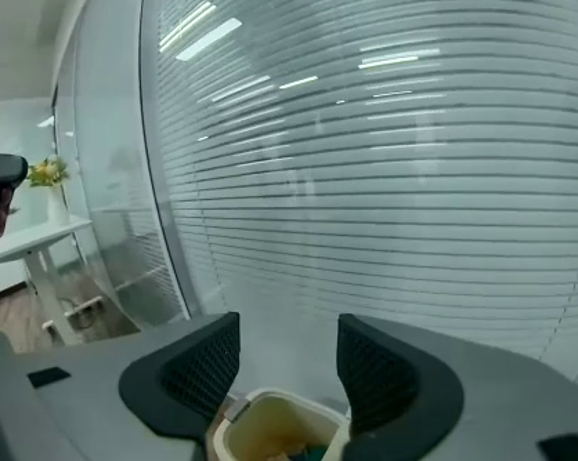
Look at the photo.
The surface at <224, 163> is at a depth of 37 cm.
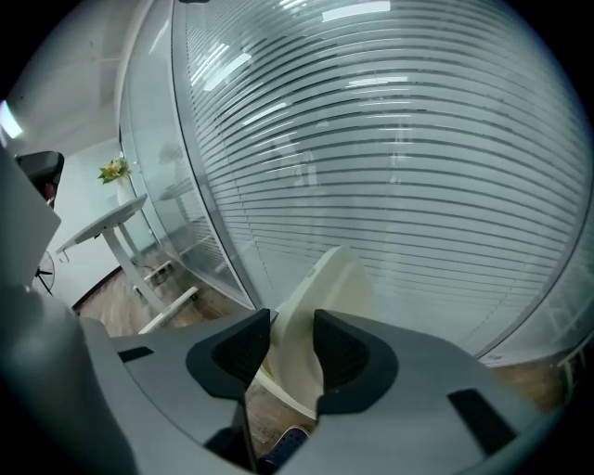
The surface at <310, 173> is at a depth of 24 cm.
